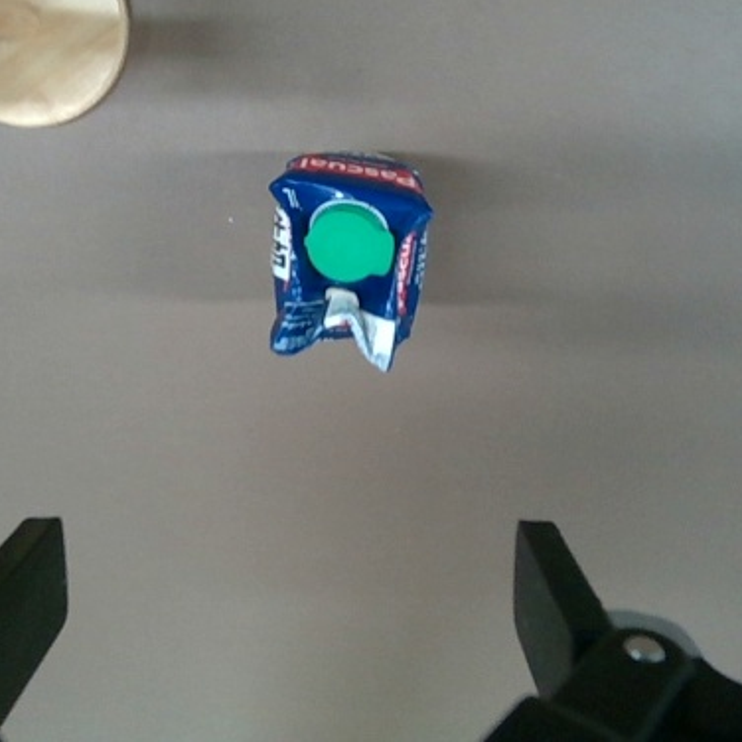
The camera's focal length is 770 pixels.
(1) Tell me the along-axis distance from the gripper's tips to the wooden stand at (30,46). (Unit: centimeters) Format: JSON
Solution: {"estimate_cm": 31}
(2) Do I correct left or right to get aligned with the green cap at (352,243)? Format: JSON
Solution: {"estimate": "right"}
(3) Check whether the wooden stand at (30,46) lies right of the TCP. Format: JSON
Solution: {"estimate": false}
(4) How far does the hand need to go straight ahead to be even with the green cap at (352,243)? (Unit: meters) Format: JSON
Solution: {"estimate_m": 0.15}
